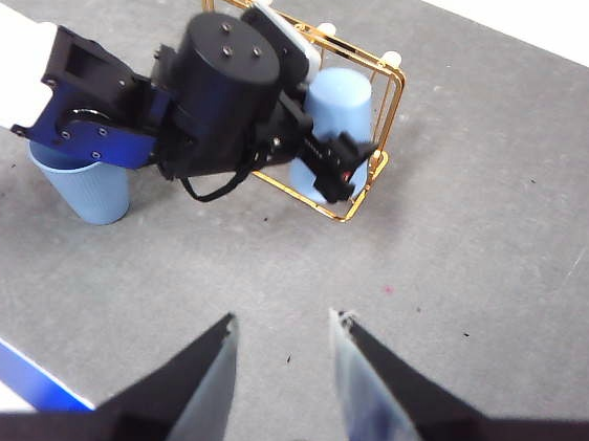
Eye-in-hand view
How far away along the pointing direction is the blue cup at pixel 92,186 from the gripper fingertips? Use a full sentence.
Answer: To be level with the blue cup at pixel 92,186, the gripper must still advance 0.322 m.
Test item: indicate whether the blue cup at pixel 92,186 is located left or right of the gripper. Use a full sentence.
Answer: Relative to my fingers, the blue cup at pixel 92,186 is on my left.
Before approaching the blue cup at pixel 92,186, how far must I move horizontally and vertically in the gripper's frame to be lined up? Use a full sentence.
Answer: The in-plane displacement from the gripper axis to the blue cup at pixel 92,186 amounts to 0.190 m to the left and 0.050 m down.
